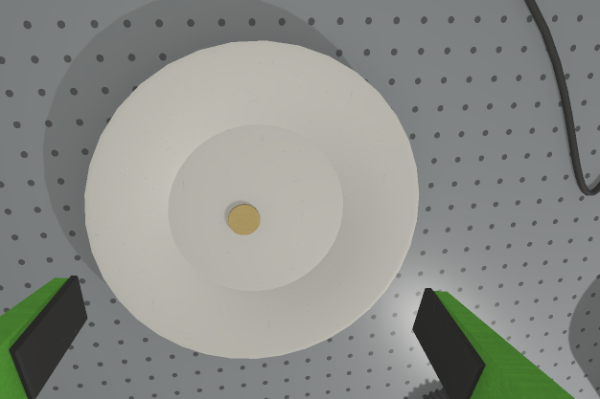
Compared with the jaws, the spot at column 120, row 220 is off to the left.
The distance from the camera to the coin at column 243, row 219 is 7.6 inches.
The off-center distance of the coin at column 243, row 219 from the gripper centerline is 0.3 inches to the left.
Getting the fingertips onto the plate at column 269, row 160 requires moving 0.3 inches to the right, 0.4 inches up and 4.1 inches forward.
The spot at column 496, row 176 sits 7.7 inches from the gripper's fingertips.
